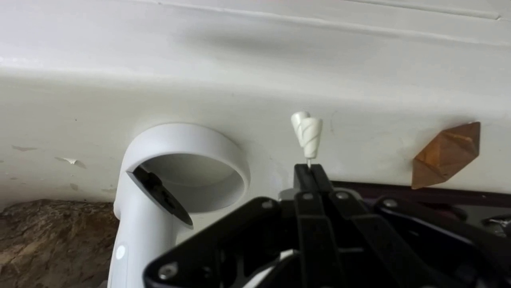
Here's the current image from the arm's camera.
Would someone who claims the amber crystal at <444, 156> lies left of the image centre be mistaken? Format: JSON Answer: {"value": "yes"}
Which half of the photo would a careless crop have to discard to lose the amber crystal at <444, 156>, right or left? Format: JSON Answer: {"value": "right"}
